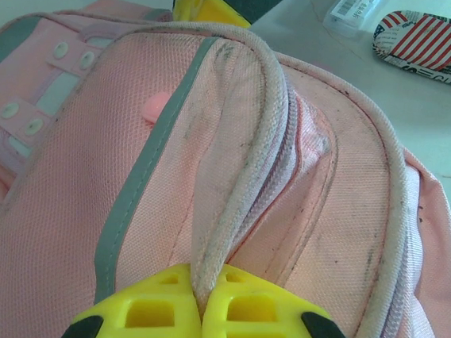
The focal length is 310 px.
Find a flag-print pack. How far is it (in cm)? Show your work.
Location: (415, 40)
Edge pixels: (409, 71), (421, 12)
Span in pixels = √((421 − 409)² + (71 − 12)²) = 60 px
Real span ≈ 6.2 cm
Depth = focal length × real span ÷ span in pixels = 310 × 6.2 ÷ 60 = 32.0 cm
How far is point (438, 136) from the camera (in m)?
0.309
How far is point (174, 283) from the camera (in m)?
0.079
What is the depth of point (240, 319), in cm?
7.2
